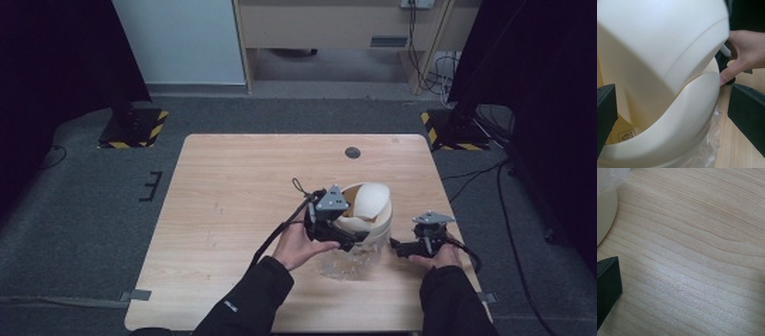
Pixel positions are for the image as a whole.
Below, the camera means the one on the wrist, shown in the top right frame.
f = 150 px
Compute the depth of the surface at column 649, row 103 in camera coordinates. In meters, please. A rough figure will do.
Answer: 0.10
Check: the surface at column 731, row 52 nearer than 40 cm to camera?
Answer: Yes.
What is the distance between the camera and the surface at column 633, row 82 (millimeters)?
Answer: 94
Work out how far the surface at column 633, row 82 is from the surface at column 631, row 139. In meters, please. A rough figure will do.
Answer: 0.04
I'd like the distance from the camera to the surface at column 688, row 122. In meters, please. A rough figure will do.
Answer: 0.08
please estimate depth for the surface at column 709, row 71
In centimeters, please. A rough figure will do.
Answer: 9
